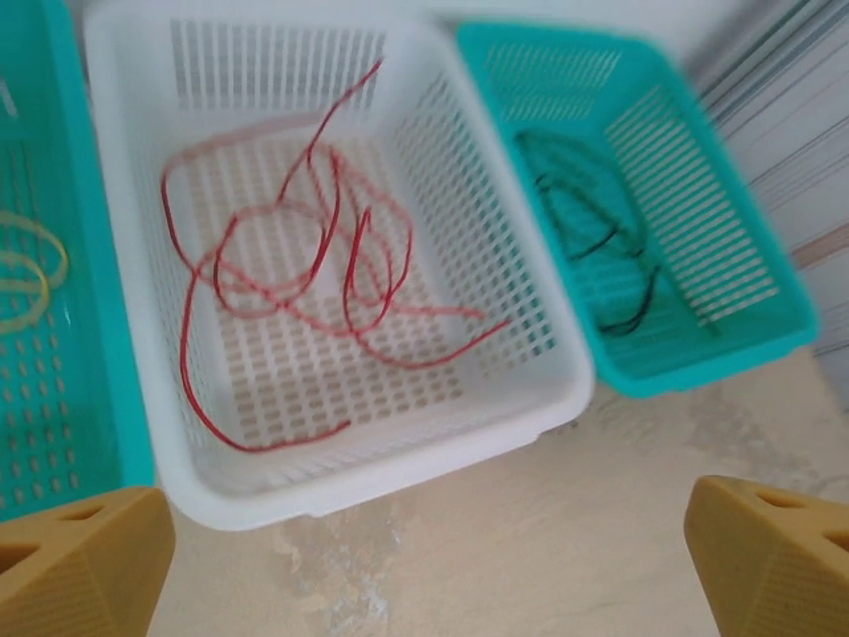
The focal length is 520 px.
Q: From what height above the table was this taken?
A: It's 0.376 m up.
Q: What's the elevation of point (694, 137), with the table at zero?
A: Its height is 0.085 m.
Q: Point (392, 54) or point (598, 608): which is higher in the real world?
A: It's point (392, 54).
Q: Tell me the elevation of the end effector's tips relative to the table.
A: The drop is 0.283 m.
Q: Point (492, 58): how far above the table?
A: It's 0.070 m up.
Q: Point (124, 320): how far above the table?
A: Its height is 0.102 m.
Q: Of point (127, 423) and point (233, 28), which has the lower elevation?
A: Point (233, 28) is lower.
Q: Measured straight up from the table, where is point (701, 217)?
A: It's 0.057 m up.
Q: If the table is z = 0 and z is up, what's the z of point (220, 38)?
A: It's 0.073 m up.
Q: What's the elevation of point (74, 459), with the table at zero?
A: Its height is 0.000 m.
